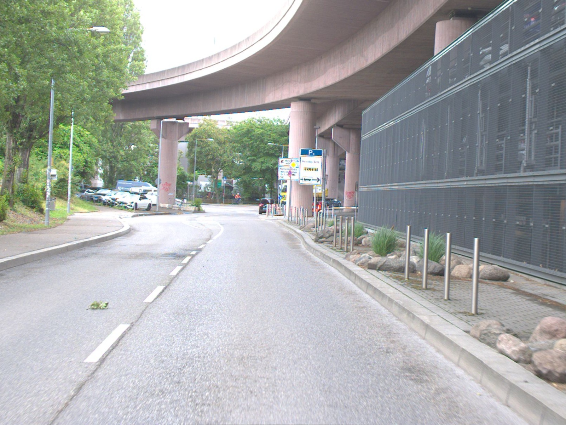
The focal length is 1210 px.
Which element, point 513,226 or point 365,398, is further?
point 513,226

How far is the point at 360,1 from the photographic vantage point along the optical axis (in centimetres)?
5869

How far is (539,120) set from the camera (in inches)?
970

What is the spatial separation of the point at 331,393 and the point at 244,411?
3.59ft

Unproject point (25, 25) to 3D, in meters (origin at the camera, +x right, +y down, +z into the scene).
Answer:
(-7.55, -5.44, 35.44)

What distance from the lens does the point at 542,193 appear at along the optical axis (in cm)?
2388

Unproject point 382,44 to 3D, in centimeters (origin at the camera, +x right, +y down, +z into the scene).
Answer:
(524, -877, 6394)

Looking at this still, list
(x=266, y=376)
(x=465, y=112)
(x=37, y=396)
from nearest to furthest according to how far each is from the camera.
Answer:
(x=37, y=396), (x=266, y=376), (x=465, y=112)

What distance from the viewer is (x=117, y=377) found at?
32.7ft

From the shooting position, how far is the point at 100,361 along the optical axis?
10908 mm

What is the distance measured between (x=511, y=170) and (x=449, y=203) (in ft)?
29.1

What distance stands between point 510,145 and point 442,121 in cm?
1090

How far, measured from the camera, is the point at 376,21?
6418 centimetres

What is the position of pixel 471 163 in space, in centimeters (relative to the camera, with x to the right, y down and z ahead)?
(502, -129, 3238)

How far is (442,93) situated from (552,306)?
2154 centimetres

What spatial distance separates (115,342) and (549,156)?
13425 mm

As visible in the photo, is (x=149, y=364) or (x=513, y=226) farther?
(x=513, y=226)

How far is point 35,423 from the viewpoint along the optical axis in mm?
7977

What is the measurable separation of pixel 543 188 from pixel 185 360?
14.2 metres

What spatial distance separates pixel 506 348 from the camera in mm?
11276

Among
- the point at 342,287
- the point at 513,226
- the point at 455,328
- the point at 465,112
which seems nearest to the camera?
the point at 455,328

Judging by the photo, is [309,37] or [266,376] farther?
[309,37]

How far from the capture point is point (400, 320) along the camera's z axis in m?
15.1
